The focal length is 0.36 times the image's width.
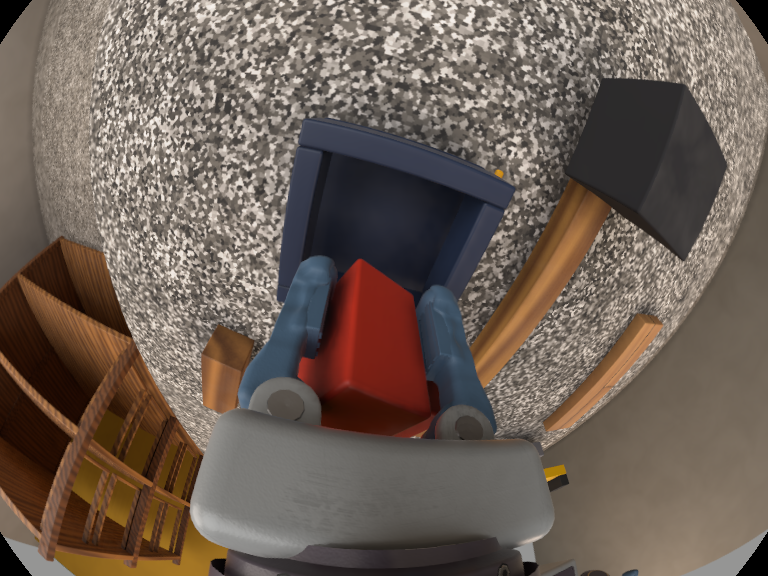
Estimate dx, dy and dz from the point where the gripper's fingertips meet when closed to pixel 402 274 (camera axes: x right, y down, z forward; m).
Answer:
(0.018, -0.014, 0.107)

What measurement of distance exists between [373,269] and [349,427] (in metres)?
0.07

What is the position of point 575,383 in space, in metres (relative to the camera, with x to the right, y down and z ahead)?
(0.331, 0.165, 0.374)

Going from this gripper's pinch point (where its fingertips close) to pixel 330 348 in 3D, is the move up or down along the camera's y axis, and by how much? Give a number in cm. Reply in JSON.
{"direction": "down", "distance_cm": 1.8}

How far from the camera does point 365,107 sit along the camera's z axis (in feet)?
0.54

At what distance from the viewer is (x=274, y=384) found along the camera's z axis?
0.06m

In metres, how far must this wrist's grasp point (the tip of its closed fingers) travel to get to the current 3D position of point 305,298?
0.04

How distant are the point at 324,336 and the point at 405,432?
5.4cm

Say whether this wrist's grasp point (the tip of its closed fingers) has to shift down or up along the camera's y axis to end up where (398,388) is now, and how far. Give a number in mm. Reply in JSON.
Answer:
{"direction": "down", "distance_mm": 28}

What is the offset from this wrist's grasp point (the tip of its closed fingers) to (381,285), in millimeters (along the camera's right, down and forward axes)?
(2, -3, -7)

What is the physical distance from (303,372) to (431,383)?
0.05 m

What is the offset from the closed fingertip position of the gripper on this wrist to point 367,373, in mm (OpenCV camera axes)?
(-2, 22, -48)

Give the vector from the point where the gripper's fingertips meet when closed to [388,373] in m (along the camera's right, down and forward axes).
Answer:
(0.004, 0.024, -0.042)

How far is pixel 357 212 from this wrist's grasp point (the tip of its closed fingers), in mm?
96

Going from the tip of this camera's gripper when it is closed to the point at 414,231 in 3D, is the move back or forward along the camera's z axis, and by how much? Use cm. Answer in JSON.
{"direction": "forward", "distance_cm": 8.4}

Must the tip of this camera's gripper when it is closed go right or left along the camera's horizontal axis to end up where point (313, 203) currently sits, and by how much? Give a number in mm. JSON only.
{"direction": "left", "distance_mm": 36}

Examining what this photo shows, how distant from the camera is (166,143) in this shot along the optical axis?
16.2 centimetres

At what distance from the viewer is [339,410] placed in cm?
7.6

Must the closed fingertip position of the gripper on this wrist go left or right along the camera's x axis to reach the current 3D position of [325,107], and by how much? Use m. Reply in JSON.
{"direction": "left", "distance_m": 0.038}

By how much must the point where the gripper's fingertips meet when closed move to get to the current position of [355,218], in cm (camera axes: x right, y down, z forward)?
(-1.8, -5.4, 7.7)
